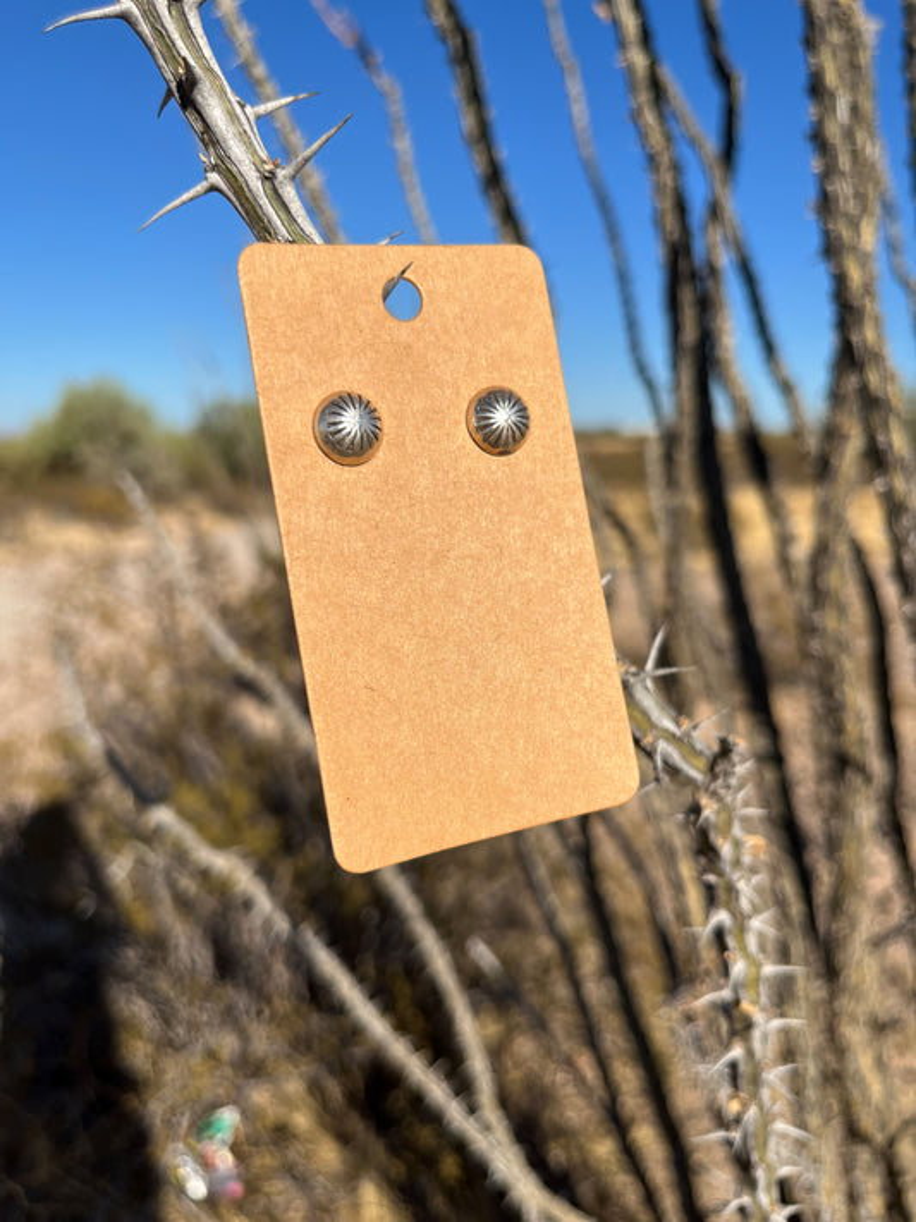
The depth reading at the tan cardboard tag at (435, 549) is 0.18 m.
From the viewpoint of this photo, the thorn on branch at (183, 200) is 0.17 m away.
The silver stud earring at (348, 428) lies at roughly 0.17 m from the camera.
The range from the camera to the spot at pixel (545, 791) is 0.18 m.
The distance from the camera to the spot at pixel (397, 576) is 0.18 m.
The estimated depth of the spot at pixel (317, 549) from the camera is 0.17 m.
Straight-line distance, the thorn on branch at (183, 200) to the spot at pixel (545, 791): 0.11 m.
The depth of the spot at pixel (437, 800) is 0.18 m.
